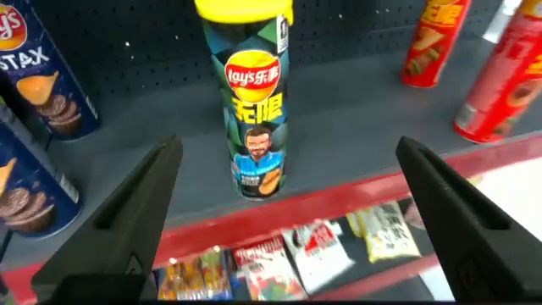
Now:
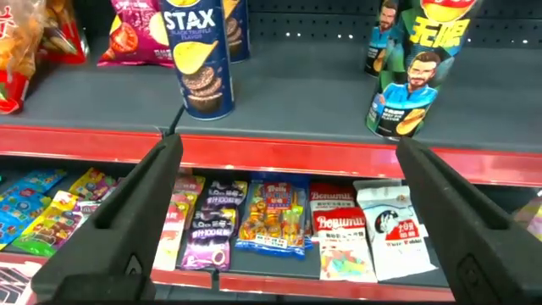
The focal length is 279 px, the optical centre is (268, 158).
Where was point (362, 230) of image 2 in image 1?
[282, 250]
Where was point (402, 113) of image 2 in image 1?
[258, 178]
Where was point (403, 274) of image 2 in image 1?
[328, 277]
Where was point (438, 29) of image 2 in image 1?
[254, 108]
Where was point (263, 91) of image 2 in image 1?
[118, 172]
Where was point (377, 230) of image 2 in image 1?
[295, 245]
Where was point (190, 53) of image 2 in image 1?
out of view
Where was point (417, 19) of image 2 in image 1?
[233, 99]
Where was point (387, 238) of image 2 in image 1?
[306, 250]
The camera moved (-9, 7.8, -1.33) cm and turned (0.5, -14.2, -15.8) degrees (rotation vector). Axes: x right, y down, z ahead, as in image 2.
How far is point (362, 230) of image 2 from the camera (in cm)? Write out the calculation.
Same point in image 1: (282, 250)
Lens distortion: small
Without the rotation = (282, 250) rotated by (-0.5, 14.2, 15.8) degrees = (325, 266)
Disparity in x = 325 - 362 = -37 px
Pixels from centre = 325 - 268 = 57 px
Depth = (focal length * move right - pixels from centre * move ahead) / disparity = (279 * (-9) - 57 * (-1.33)) / (-37) = (-2511 - (-75.81)) / (-37) = -2435.19 / (-37) = 65.8 cm
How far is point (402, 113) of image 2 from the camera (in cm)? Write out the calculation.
Same point in image 1: (258, 178)
Lens distortion: small
Without the rotation = (258, 178) rotated by (-0.5, 14.2, 15.8) degrees = (322, 187)
Disparity in x = 322 - 402 = -80 px
Pixels from centre = 322 - 268 = 54 px
Depth = (focal length * move right - pixels from centre * move ahead) / disparity = (279 * (-9) - 54 * (-1.33)) / (-80) = (-2511 - (-71.82)) / (-80) = -2439.18 / (-80) = 30.5 cm
